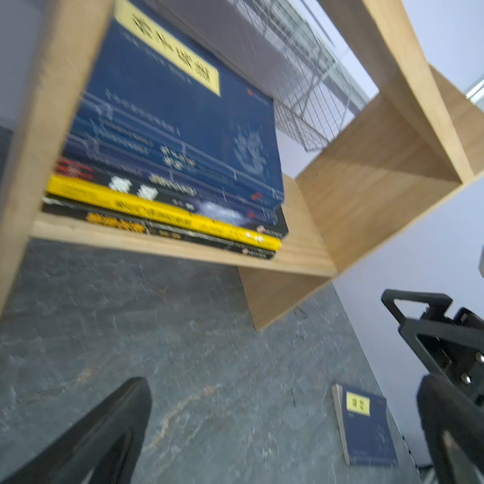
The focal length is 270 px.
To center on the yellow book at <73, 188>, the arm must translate left.
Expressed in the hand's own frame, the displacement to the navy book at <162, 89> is 84 millimetres to the left, 90 millimetres up and 169 millimetres forward.
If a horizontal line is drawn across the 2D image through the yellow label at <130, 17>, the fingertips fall below it.
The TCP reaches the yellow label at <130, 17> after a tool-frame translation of 108 millimetres to the left, 135 millimetres up and 190 millimetres forward.
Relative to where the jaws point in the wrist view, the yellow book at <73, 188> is 37 millimetres up.
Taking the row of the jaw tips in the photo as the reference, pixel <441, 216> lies above it.
